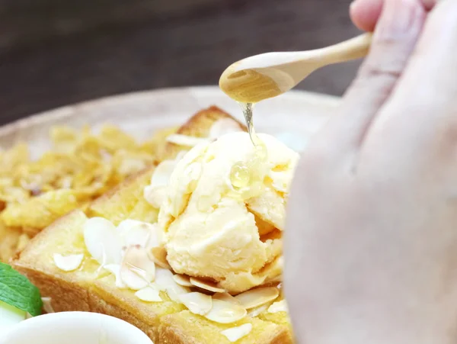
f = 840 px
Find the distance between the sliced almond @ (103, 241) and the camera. 0.318 meters
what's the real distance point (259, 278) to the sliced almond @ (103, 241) 0.064 meters
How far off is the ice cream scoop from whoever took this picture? 0.283 meters
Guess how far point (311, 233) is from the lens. 0.214 meters
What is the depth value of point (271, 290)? 0.294 meters
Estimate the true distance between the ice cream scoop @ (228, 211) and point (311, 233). 0.072 meters
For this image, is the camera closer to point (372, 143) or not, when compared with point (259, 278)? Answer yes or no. Yes
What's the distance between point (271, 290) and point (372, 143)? 0.102 meters
